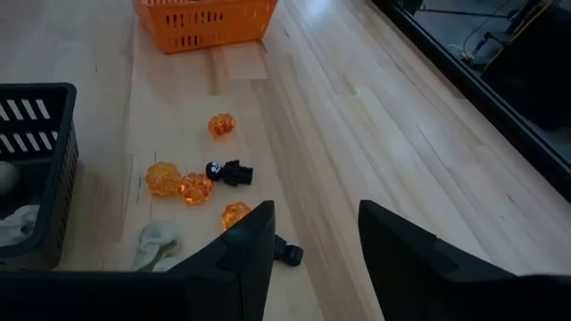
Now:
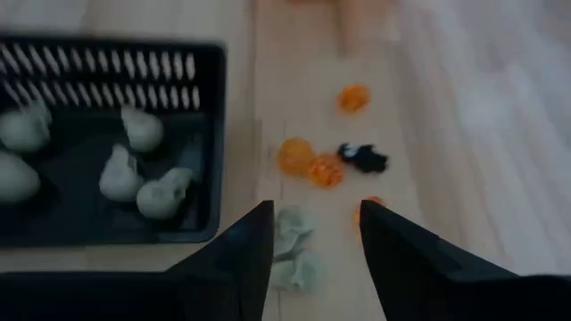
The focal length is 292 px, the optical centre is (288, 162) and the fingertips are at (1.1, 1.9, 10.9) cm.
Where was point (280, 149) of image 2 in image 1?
[146, 174]
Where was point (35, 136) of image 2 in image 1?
out of view
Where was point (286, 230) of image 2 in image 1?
[145, 243]
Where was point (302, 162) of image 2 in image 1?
[167, 183]
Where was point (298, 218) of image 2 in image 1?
[157, 231]
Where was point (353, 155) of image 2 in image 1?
[218, 170]
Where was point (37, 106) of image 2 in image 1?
out of view
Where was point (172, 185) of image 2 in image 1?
[20, 223]
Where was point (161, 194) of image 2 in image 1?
[3, 232]
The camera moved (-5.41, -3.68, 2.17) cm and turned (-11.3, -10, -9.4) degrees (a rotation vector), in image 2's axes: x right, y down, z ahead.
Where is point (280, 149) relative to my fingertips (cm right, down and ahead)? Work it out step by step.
Match in image 1: (146, 174)
Lens distortion: small
With the camera's turn undone = (146, 174) rotated by (11.3, 10, 9.4) degrees = (207, 99)
Shift in x = 207 − 280 = -73 px
Pixels from centre = 207 − 288 = -81 px
Depth = (focal length × move right − pixels from centre × move ahead) / shift = (292 × (-5.41) − (-81) × 2.17) / (-73) = (-1579.72 − (-175.77)) / (-73) = -1403.95 / (-73) = 19.2 cm
Right of the camera = (x − centre x) × depth / focal length = (280 − 288) × 19.2 / 292 = -0.5 cm
Down from the camera = (y − centre y) × depth / focal length = (149 − 162) × 19.2 / 292 = -0.9 cm
Offset = (right, down, depth) − fingertips = (-0.5, -0.9, 19.2) − (1.1, 1.9, 10.9) = (-1.6, -2.8, 8.3) cm
If I closed now, would that point be between the fingertips? no
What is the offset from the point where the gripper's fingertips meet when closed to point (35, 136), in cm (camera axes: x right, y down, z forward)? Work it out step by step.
Match in image 1: out of view, so can't triangulate
Estimated depth ≈ 16.7 cm
Right of the camera ≈ -14.7 cm
Down from the camera ≈ -1.5 cm
Offset = (right, down, depth) − fingertips = (-14.7, -1.5, 16.7) − (1.1, 1.9, 10.9) = (-15.8, -3.4, 5.8) cm
If I closed now, would that point be between the fingertips? no
